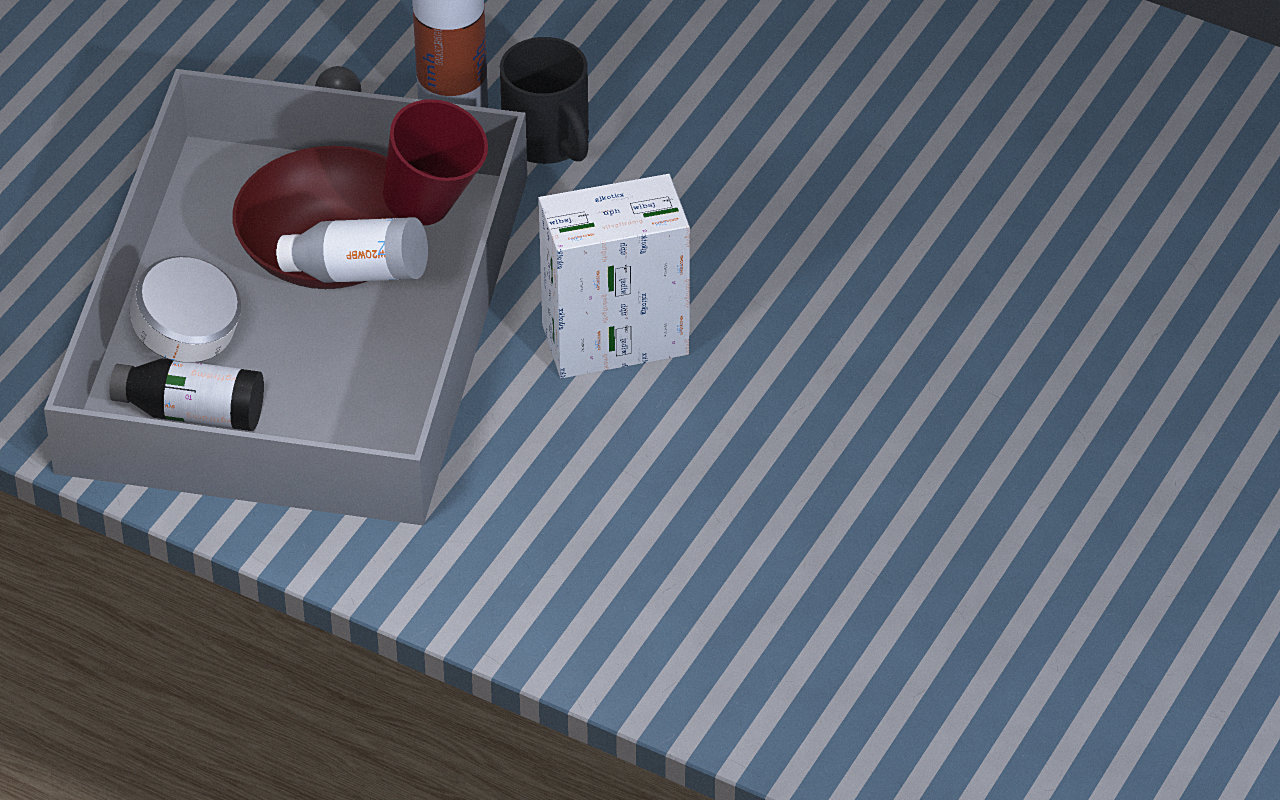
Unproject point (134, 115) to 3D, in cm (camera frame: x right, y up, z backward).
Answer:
(-43.3, 24.4, -376.0)

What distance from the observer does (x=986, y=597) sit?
11.091 ft

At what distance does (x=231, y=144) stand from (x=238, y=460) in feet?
1.342

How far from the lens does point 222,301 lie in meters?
3.495

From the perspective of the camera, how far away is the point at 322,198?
3.669 meters

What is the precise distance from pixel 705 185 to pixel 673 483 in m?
0.341

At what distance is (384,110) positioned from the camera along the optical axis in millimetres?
3671

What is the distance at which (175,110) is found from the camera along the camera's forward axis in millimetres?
3685

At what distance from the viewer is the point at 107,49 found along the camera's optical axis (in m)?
3.818

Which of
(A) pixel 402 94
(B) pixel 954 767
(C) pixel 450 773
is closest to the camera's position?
(B) pixel 954 767

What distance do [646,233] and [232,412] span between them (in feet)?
1.172

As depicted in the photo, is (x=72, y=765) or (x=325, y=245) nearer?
(x=325, y=245)

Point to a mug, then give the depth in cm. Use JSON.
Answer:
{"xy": [548, 97], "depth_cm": 366.1}

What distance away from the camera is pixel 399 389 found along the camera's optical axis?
3531 mm

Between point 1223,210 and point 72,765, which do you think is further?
point 72,765

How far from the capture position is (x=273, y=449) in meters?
3.402

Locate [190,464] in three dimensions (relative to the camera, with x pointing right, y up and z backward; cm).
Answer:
(-35.2, -5.0, -343.4)

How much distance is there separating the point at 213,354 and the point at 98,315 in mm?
104
